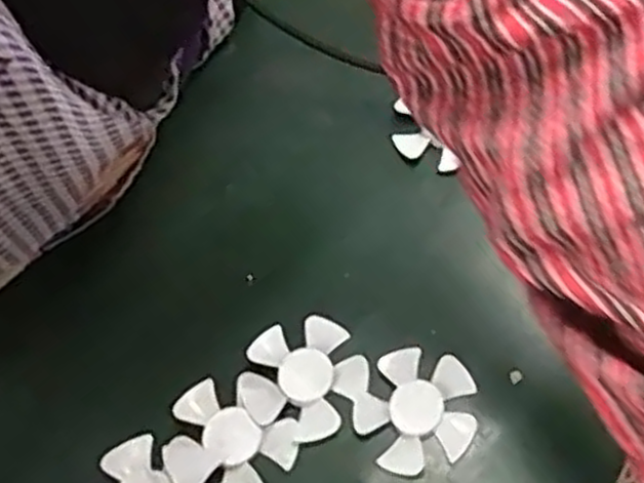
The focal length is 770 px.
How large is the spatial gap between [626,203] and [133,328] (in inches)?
12.73

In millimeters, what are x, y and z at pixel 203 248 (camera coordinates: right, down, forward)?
(-72, 4, 523)

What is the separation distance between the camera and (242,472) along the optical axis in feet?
1.492

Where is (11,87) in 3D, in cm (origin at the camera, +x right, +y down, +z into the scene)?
(-10.8, -5.6, 30.4)

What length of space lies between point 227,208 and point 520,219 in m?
0.283

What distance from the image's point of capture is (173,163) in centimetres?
55.2

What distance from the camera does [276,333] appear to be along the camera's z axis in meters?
0.487

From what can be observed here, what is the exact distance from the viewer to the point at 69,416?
0.487 metres

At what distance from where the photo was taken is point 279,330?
1.600 ft

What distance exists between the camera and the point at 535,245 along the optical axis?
291 mm

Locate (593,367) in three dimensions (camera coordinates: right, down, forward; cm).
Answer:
(10.6, 5.0, 29.0)

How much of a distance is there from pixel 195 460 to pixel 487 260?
0.697ft

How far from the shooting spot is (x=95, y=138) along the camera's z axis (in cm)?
35.8

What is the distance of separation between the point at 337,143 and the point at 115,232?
0.152 m

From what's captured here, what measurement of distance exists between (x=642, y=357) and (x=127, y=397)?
1.012 feet

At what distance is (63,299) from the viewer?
0.509 metres

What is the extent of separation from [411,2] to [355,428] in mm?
275

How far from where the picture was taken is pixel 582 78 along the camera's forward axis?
0.267 metres
